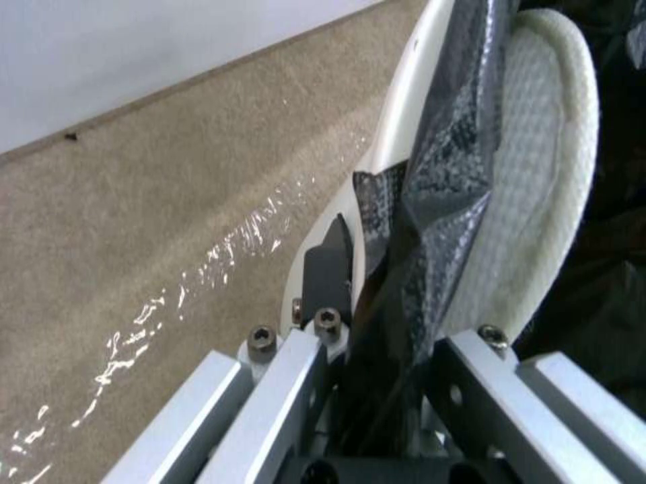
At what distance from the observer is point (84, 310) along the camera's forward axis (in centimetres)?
32.8

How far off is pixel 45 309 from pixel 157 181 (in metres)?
0.152

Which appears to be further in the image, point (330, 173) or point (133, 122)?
point (330, 173)

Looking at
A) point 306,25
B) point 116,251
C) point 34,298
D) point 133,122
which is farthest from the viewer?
point 306,25

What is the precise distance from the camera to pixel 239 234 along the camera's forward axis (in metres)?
0.428

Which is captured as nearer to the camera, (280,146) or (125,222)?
(125,222)

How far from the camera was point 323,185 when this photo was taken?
518 mm

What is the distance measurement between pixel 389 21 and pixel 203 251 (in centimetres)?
62.3

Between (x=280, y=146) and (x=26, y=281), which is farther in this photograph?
(x=280, y=146)

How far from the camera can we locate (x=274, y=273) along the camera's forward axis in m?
0.431

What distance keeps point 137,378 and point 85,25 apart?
0.859 ft

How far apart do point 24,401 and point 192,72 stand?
13.25 inches

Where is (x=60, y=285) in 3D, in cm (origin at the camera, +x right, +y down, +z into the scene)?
(-26.1, 3.4, 32.6)

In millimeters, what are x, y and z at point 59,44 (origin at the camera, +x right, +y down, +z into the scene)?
(-246, -138, 306)

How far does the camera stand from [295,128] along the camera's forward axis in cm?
53.2

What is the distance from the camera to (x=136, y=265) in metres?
0.363

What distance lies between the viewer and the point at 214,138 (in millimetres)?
459

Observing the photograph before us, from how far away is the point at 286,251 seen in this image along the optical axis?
1.475 ft

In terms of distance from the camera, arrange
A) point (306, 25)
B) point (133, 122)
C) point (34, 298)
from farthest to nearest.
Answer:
1. point (306, 25)
2. point (133, 122)
3. point (34, 298)

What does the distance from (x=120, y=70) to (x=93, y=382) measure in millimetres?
253

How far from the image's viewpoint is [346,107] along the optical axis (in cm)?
60.4

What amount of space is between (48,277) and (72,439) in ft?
0.396

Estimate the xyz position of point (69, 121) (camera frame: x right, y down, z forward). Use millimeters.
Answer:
(-279, -99, 361)
